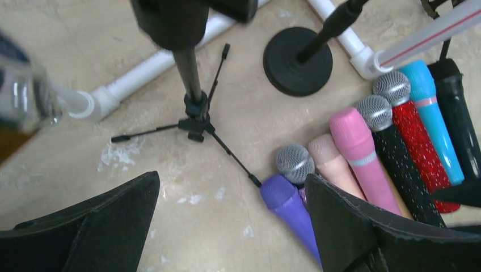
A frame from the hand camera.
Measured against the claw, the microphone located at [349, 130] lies right.
